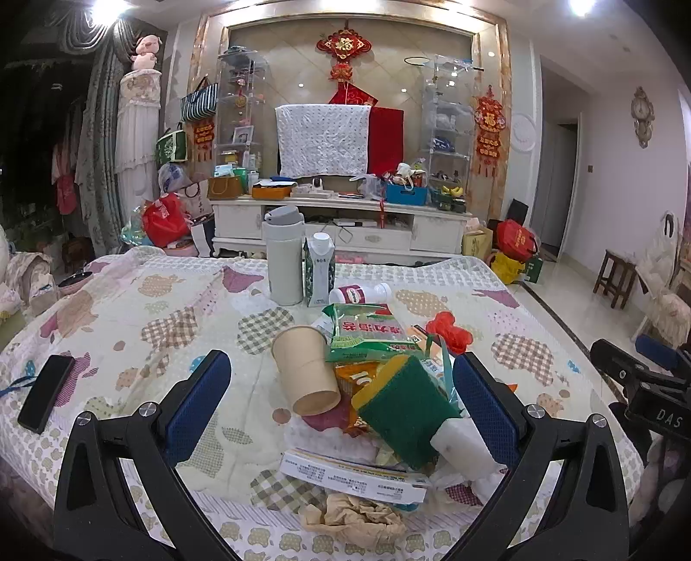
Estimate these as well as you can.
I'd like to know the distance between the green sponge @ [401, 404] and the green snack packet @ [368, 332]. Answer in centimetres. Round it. 12 cm.
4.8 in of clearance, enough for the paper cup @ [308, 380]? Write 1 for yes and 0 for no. 1
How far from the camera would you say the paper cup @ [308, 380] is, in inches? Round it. 10 in.
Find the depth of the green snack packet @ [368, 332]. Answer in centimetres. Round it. 31 cm.
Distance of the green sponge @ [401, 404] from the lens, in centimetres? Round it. 20 cm.
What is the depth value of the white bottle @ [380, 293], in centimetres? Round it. 48 cm.
